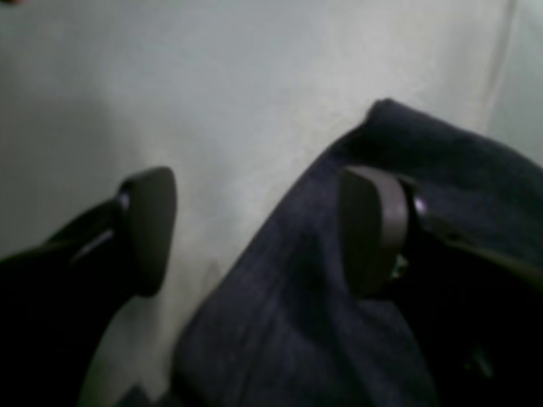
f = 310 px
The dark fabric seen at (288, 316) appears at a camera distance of 5.1 inches.
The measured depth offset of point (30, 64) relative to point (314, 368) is 1.9 inches.
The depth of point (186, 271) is 5.7 inches.
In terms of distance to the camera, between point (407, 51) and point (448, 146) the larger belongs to point (407, 51).
